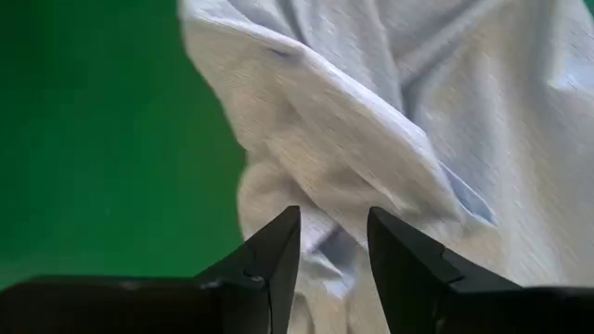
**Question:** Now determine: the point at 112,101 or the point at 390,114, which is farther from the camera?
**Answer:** the point at 112,101

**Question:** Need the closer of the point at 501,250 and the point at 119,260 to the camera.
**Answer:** the point at 501,250

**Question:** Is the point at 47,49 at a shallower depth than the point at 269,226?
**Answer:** no

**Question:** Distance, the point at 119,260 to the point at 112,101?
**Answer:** 13.0 cm

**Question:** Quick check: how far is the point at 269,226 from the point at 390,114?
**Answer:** 9.8 cm

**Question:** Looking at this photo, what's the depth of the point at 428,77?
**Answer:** 18.5 cm

